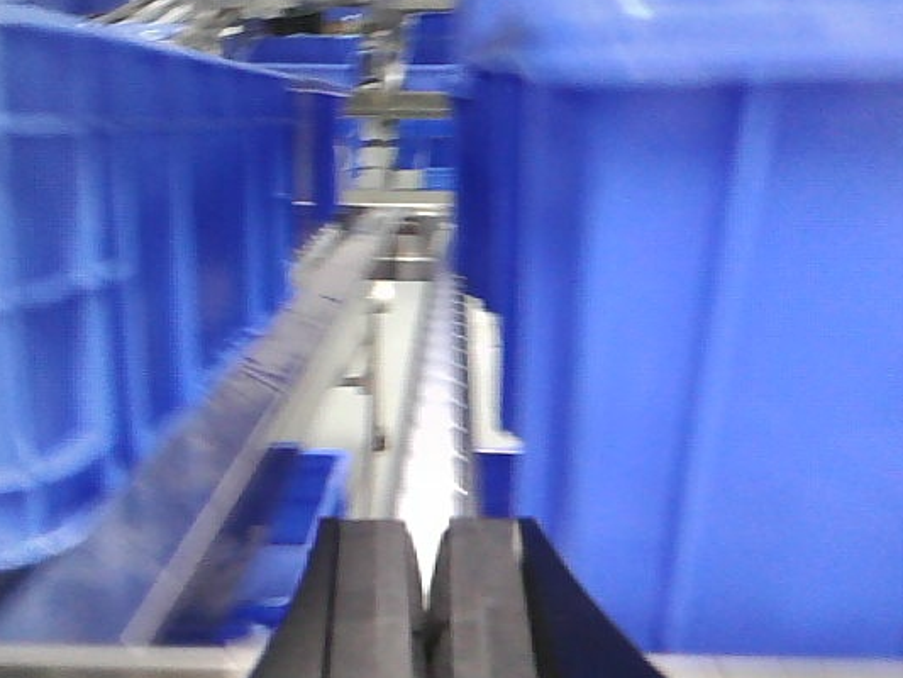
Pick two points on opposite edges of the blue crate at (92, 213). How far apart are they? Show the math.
True span ≈ 15.4 cm
Edge pixels: (92, 27), (92, 516)
Span in pixels = 516 - 27 = 489 px
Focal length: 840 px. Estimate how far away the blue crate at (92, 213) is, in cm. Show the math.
Depth = focal length · true span / span in pixels = 840 · 15.4 / 489 = 26.5 cm
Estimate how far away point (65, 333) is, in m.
0.260
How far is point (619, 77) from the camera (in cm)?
17.6
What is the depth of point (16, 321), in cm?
23.5
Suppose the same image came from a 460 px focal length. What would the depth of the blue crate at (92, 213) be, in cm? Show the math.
Depth = focal length · true span / span in pixels = 460 · 15.4 / 489 = 14.5 cm
